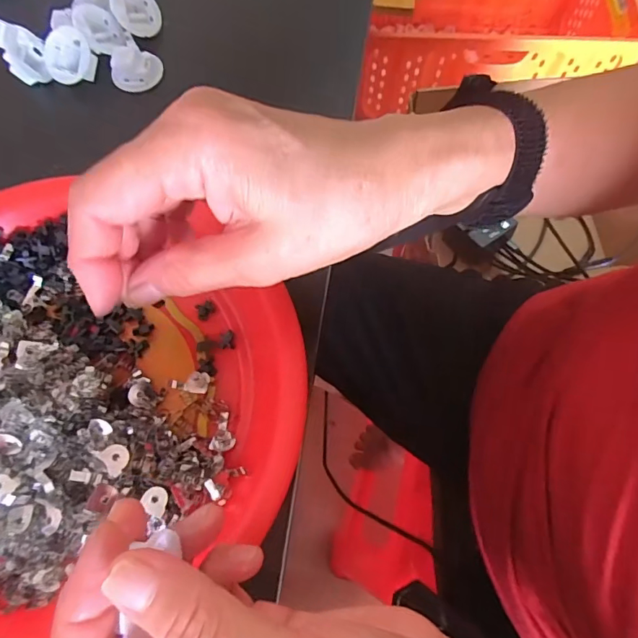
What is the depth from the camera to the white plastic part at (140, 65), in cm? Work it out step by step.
Edges: (110, 68), (163, 68)
Actual size across the line of sight ~ 3.5 cm
Size in pixels = 163 - 110 = 53 px
Focal length ~ 470 px
Distance = focal length * actual size / size in pixels = 470 * 3.5 / 53 = 31.0 cm
